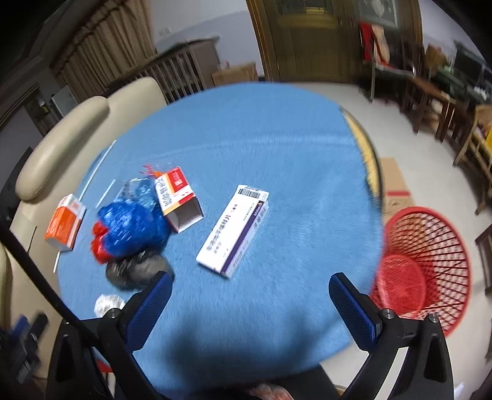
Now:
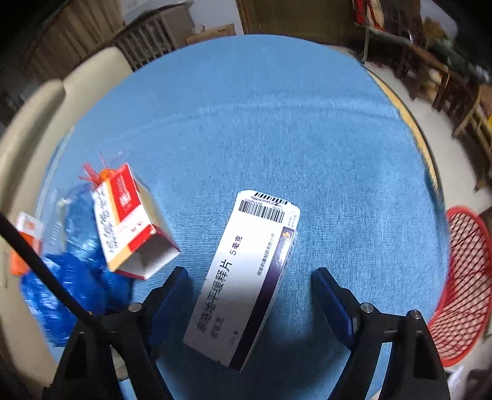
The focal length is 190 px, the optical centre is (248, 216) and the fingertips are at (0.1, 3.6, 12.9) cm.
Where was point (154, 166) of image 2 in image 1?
[189, 175]
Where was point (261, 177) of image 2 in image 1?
[253, 181]
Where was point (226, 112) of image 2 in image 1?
[238, 145]
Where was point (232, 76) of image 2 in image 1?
[245, 119]
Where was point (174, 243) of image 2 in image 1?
[201, 211]
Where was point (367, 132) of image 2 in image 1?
[326, 155]
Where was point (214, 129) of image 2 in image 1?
[229, 155]
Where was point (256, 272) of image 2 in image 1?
[242, 219]
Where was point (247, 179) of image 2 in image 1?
[245, 183]
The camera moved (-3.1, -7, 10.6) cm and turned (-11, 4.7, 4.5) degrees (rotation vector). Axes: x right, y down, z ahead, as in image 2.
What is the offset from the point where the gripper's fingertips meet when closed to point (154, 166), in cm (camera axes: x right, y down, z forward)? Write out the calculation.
Same point in image 1: (189, 175)
Lens distortion: too large to triangulate
Depth ≈ 18.9 cm
Right of the camera ≈ -10.6 cm
Down from the camera ≈ -5.6 cm
Offset = (right, down, depth) − fingertips = (-10.6, -5.6, 18.9) − (0.1, 3.6, 12.9) = (-10.7, -9.2, 6.0) cm
Would the fingertips close on that exact spot? no
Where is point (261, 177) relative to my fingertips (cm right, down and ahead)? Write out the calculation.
Same point in image 1: (253, 181)
Lens distortion: small
Corrected for the turn = (253, 181) rotated by (11, -4.7, -4.5) degrees = (233, 142)
Disparity in y = 142 − 177 = -35 px
Pixels from centre = 142 − 216 = -74 px
Depth = (focal length × move down − pixels from centre × move ahead) / disparity = (190 × (-7) − (-74) × 10.6) / (-35) = (-1330 − (-784.4)) / (-35) = -545.6 / (-35) = 15.6 cm
Right of the camera = (x − centre x) × depth / focal length = (261 − 248) × 15.6 / 190 = 1.1 cm
Down from the camera = (y − centre y) × depth / focal length = (177 − 216) × 15.6 / 190 = -3.2 cm
Offset = (right, down, depth) − fingertips = (1.1, -3.2, 15.6) − (0.1, 3.6, 12.9) = (1.0, -6.8, 2.7) cm
Would the fingertips close on that exact spot? no
